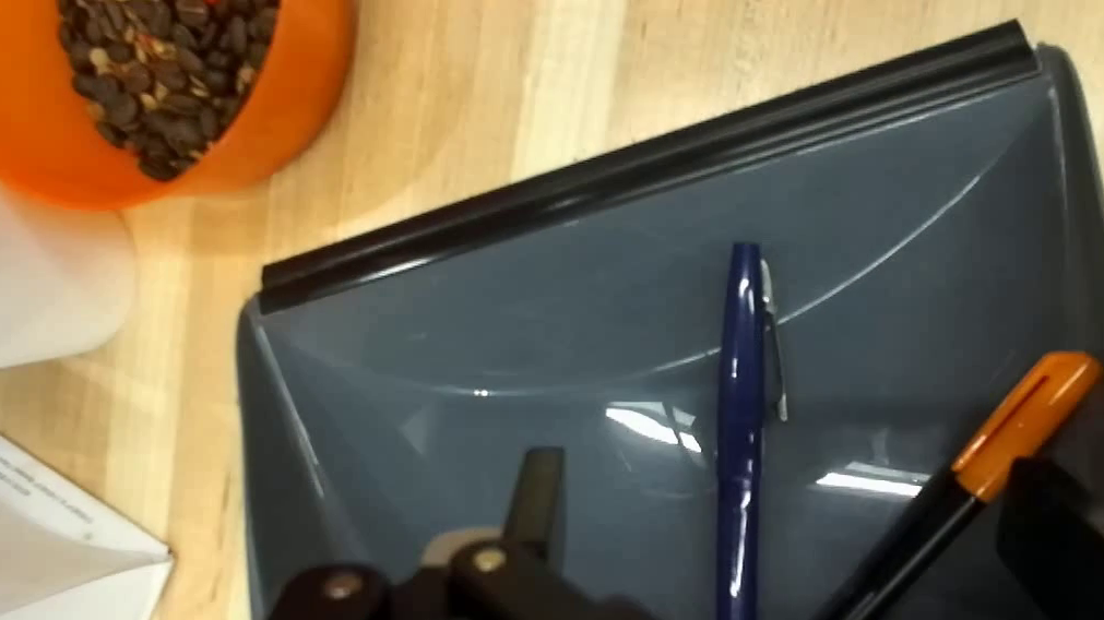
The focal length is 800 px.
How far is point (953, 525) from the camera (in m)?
0.205
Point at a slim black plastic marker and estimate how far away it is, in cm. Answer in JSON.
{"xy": [936, 527], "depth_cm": 20.7}
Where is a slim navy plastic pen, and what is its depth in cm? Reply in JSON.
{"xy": [740, 404], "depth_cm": 21.2}
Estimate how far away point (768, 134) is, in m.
0.213
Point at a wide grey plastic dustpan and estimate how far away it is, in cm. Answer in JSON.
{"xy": [553, 326], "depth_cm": 23.0}
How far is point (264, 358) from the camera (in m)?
0.249
